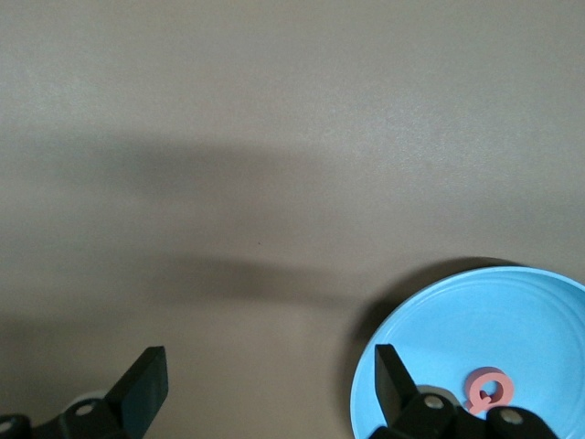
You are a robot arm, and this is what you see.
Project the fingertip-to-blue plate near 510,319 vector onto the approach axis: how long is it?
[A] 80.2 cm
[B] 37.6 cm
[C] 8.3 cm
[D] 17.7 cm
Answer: [C] 8.3 cm
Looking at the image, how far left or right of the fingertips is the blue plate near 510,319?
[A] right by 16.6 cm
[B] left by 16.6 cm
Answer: [A] right by 16.6 cm
